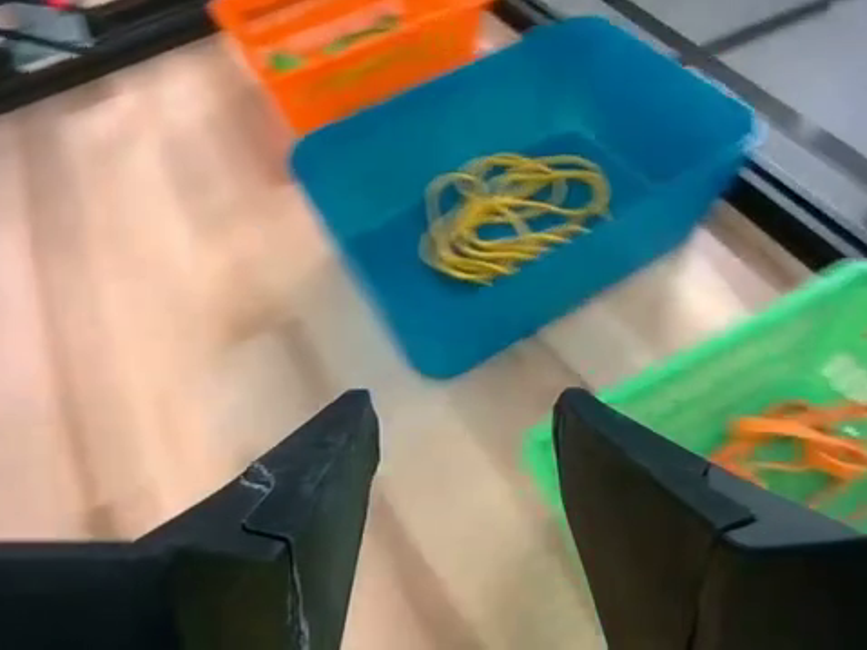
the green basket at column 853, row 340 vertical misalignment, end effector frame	3.2 cm down
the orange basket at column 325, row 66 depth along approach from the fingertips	26.7 cm
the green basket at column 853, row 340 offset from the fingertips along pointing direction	11.3 cm
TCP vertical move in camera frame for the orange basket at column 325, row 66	up
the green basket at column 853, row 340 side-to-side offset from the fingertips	15.8 cm right
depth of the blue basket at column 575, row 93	34.0 cm
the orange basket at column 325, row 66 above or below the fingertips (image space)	above
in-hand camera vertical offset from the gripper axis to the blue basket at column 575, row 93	5.7 cm up
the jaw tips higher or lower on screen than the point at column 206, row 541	higher
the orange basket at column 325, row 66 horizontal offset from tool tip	6.3 cm left
